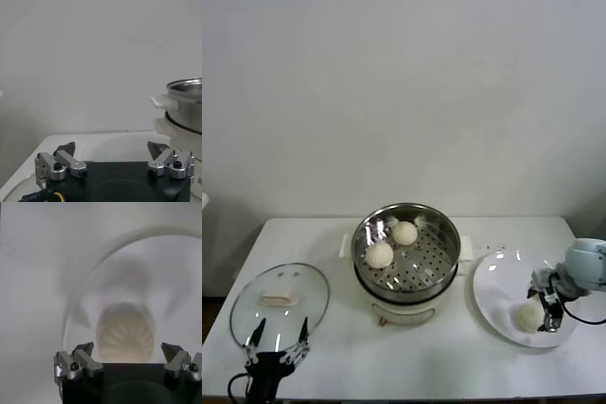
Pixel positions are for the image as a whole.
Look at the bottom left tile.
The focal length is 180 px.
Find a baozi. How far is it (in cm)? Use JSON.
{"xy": [125, 330], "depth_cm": 26.7}
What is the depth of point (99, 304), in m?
0.258
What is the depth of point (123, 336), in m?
0.266
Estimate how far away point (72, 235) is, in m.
0.264
